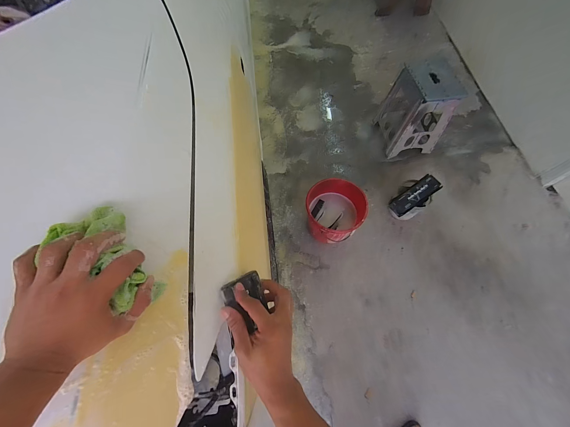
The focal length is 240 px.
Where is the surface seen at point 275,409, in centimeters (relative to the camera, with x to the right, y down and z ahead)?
(-1.1, 24.8, 31.0)

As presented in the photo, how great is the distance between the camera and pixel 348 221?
3.668 feet

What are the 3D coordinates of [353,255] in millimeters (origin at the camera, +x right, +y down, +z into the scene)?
(348, 211, 1228)

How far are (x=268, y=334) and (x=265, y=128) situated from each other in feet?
4.843

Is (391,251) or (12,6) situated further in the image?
(391,251)

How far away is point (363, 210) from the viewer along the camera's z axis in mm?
1098

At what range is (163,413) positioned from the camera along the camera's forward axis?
308mm

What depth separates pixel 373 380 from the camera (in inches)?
39.73

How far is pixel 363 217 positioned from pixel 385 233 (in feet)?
1.006

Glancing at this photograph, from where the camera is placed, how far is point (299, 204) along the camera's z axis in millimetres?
1367

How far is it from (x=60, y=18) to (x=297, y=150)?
125.3cm

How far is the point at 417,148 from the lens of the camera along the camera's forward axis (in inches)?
60.81

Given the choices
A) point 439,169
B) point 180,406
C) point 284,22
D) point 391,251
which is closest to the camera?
point 180,406

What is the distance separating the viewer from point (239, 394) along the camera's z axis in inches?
14.71

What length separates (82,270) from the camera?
24.2 centimetres

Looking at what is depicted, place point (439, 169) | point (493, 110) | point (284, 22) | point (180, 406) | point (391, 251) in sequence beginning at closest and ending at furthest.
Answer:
point (180, 406) → point (391, 251) → point (439, 169) → point (493, 110) → point (284, 22)

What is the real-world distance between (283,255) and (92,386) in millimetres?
974

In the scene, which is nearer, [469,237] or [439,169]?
[469,237]

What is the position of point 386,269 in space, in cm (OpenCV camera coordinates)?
(50.1, 27.4, 120.5)

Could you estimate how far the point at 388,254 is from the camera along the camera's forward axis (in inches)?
49.15

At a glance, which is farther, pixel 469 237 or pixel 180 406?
pixel 469 237

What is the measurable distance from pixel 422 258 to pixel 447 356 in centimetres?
43.3

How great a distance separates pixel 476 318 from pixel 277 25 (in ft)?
8.378
